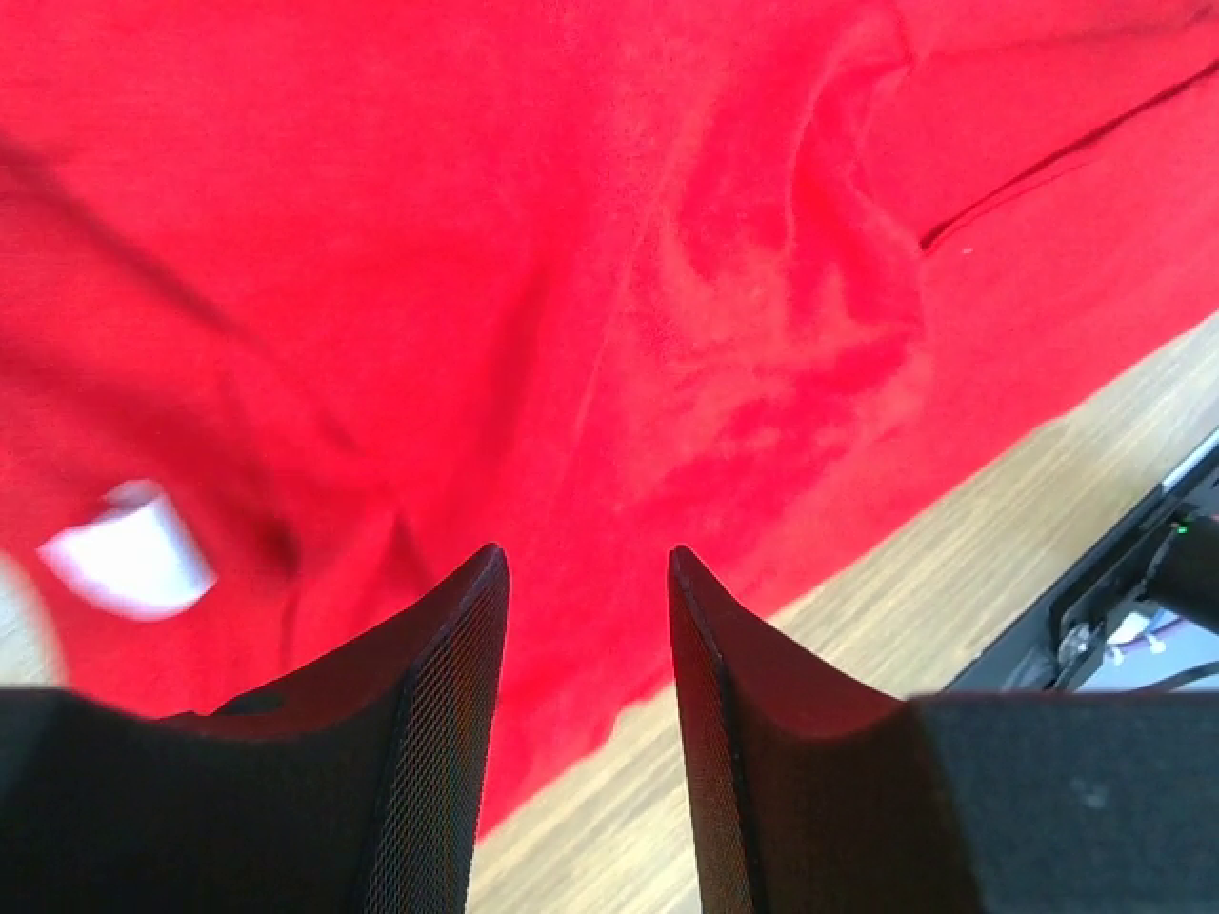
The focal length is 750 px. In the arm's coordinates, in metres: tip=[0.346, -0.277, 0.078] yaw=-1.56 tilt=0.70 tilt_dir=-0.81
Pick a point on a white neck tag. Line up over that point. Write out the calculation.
White neck tag: pixel (130, 551)
Spot straight below the gripper: (494, 480)
Offset right in the image ≈ -0.077 m
Offset up in the image ≈ 0.006 m, ignoring height (the point only appears below the landing spot because of the viewpoint)
Image right, in the arm's axes = (cos(yaw), sin(yaw)) = (cos(-1.56), sin(-1.56)) = (0.011, -1.000)
Image up, in the arm's axes = (-sin(yaw), cos(yaw)) = (1.000, 0.011)
Move = offset right × image right + offset up × image up = -0.077 × (0.011, -1.000) + 0.006 × (1.000, 0.011) = (0.005, 0.077) m
Goal = tip + move = (0.346, -0.277) + (0.005, 0.077) = (0.351, -0.200) m
Length of the move = √(0.005² + 0.077²) = 0.077 m
Already lined up (within 0.02 m)? 0.077 ≥ 0.02, so no
